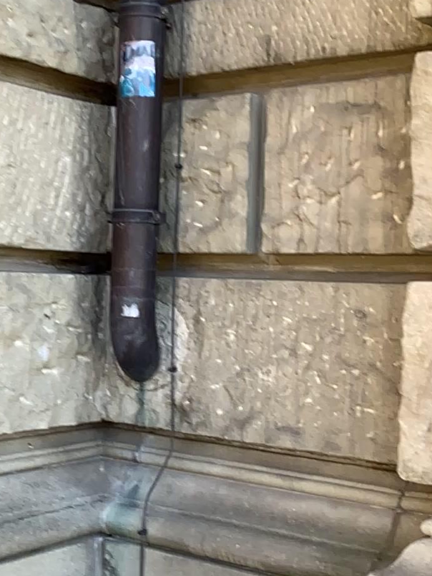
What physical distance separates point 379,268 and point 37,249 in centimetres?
95

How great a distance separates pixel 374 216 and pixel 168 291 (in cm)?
69

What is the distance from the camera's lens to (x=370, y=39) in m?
2.49

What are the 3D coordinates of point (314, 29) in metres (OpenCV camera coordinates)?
(0.26, -0.68, 2.58)

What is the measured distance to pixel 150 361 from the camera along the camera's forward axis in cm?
288

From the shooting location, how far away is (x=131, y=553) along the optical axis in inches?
111

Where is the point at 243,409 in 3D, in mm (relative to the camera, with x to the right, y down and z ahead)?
(75, 328, 2692)

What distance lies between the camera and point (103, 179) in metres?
2.96

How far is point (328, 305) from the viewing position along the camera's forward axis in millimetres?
2544

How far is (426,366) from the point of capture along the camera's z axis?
215cm

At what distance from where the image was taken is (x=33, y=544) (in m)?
2.61

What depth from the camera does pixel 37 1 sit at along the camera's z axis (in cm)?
273

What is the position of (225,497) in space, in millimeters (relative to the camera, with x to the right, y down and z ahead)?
(25, 571, 2705)

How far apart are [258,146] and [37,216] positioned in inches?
25.1

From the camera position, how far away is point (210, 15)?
278 cm
